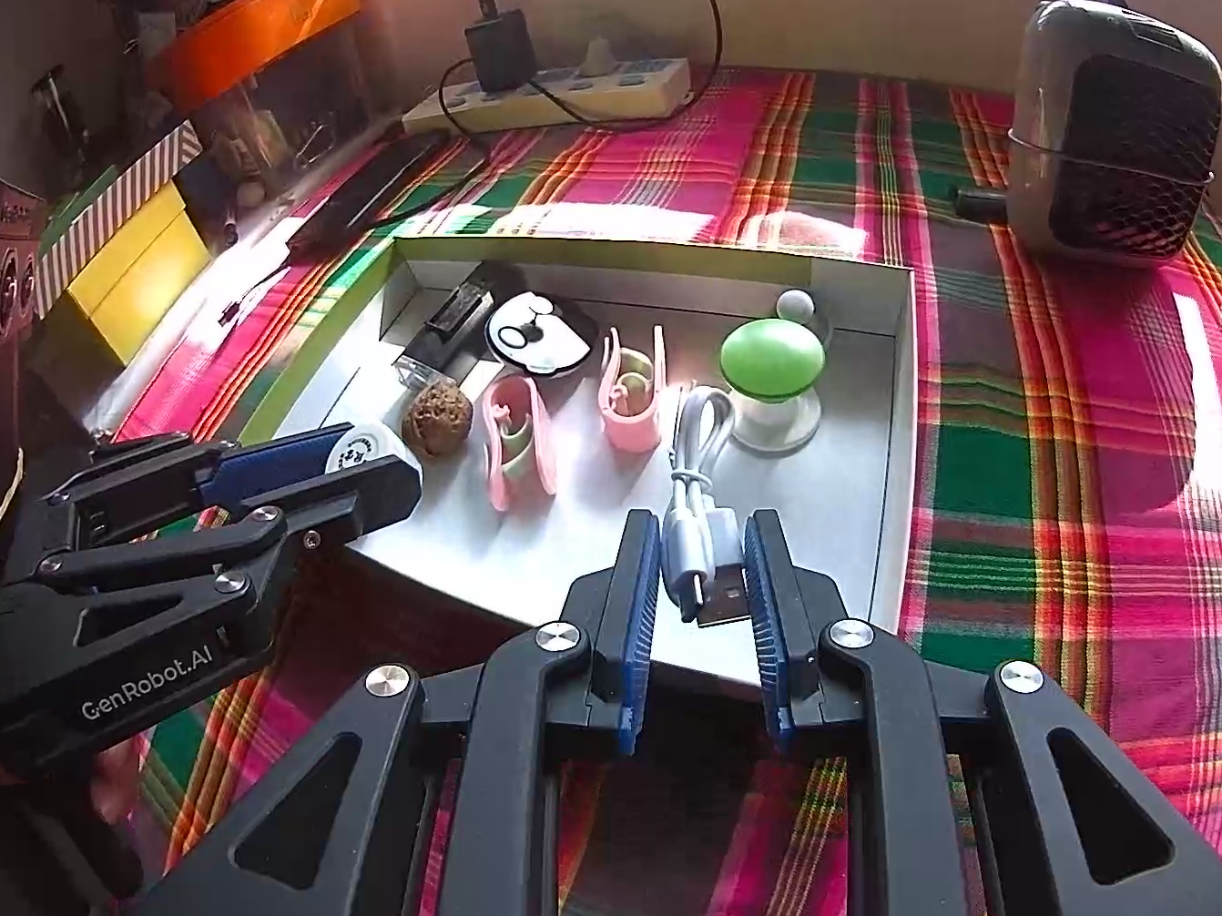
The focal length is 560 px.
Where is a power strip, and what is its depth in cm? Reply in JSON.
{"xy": [641, 86], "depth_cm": 36.3}
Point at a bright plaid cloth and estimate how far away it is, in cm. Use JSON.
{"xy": [1136, 514], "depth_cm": 15.3}
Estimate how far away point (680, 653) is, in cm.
14.7
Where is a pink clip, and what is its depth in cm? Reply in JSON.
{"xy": [631, 382], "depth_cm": 19.6}
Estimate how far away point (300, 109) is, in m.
0.422
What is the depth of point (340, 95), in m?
0.464
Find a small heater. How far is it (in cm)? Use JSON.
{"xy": [1116, 116], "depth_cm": 16.9}
